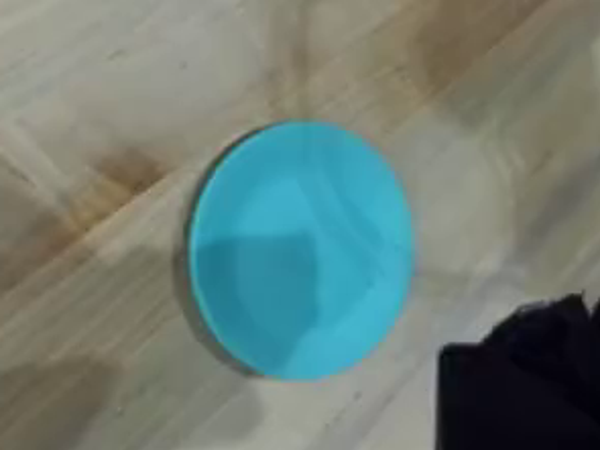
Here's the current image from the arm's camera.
Compute the norm of the vector from point 367,182 to point 236,165. Measure in cm. Tell me briefly.
Answer: Taking depth into account, point 367,182 and point 236,165 are 6.6 cm apart.
When you look at this photo, can you tell me which of the two, point 367,182 or point 531,347, is positioned farther away from the camera that took it? Tell me briefly.
Answer: Comparing point 367,182 with point 531,347, the object at greater depth is point 367,182.
How far away does point 238,235 sit from the point where this was shot (cm)? Tell me briefly.
Answer: Relative to the camera, point 238,235 sits at a depth of 32.1 cm.
